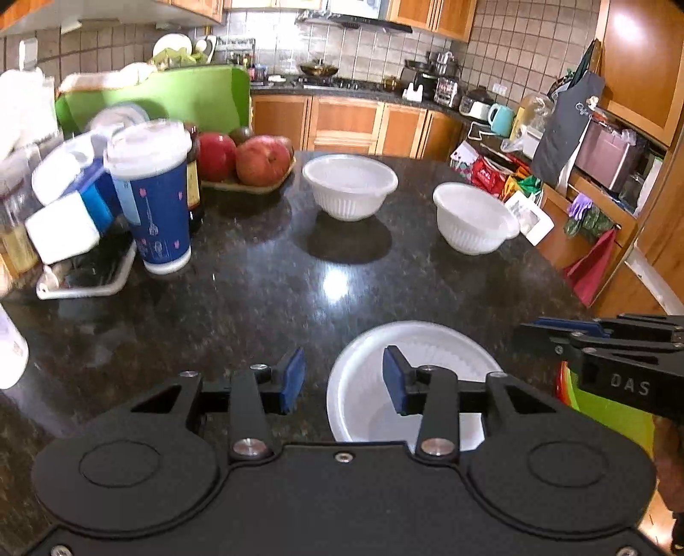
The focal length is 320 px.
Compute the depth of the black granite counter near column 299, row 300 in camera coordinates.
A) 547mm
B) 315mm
B

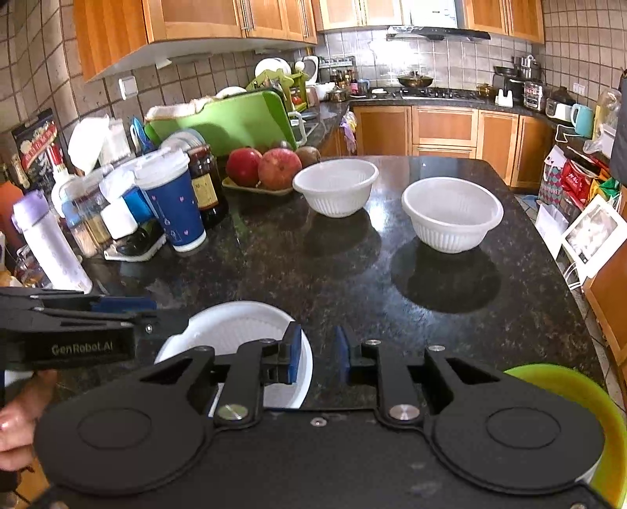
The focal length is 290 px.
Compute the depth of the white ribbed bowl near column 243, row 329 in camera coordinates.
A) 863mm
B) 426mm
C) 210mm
C

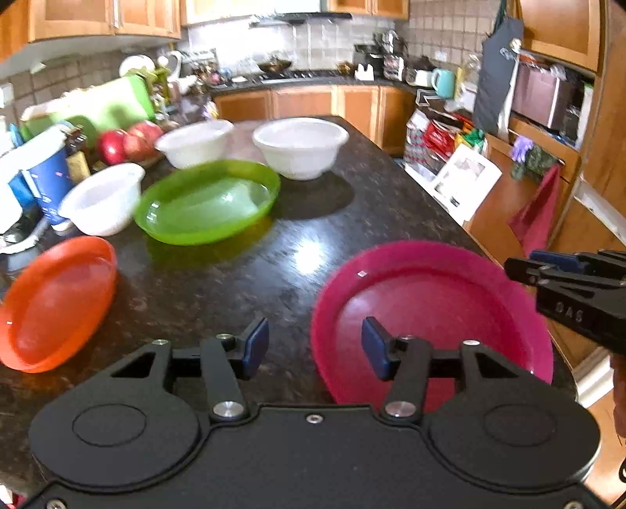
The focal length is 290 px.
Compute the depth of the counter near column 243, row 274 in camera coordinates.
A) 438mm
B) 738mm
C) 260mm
C

